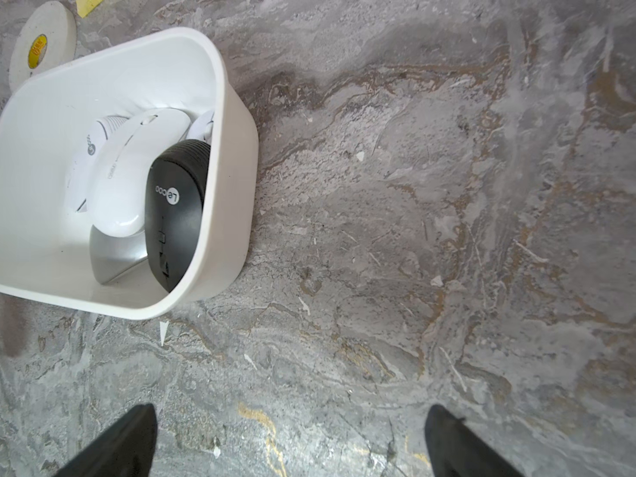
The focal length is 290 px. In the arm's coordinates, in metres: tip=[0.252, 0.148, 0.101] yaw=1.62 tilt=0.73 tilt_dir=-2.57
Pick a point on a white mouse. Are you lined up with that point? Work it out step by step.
White mouse: at (150, 132)
Where the gripper would land, going straight down: (352, 366)
Offset right in the image ≈ -0.137 m
Offset up in the image ≈ 0.152 m
Image right, in the arm's axes = (cos(yaw), sin(yaw)) = (cos(1.62), sin(1.62)) = (-0.049, 0.999)
Image up, in the arm's axes = (-sin(yaw), cos(yaw)) = (-0.999, -0.049)
Move = offset right × image right + offset up × image up = -0.137 × (-0.049, 0.999) + 0.152 × (-0.999, -0.049) = (-0.145, -0.144) m
Goal = tip + move = (0.252, 0.148) + (-0.145, -0.144) = (0.107, 0.004) m
Length of the move = √((-0.145)² + (-0.144)²) = 0.204 m
Lined up (within 0.02 m)? 0.204 ≥ 0.02, so no
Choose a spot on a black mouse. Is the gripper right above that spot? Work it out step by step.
Black mouse: at (176, 184)
Where the gripper would land, going straight down: (352, 366)
Offset right in the image ≈ -0.086 m
Offset up in the image ≈ 0.099 m
Image right, in the arm's axes = (cos(yaw), sin(yaw)) = (cos(1.62), sin(1.62)) = (-0.049, 0.999)
Image up, in the arm's axes = (-sin(yaw), cos(yaw)) = (-0.999, -0.049)
Move = offset right × image right + offset up × image up = -0.086 × (-0.049, 0.999) + 0.099 × (-0.999, -0.049) = (-0.095, -0.091) m
Goal = tip + move = (0.252, 0.148) + (-0.095, -0.091) = (0.157, 0.057) m
Length of the move = √((-0.095)² + (-0.091)²) = 0.132 m
Lined up (within 0.02 m)? 0.132 ≥ 0.02, so no
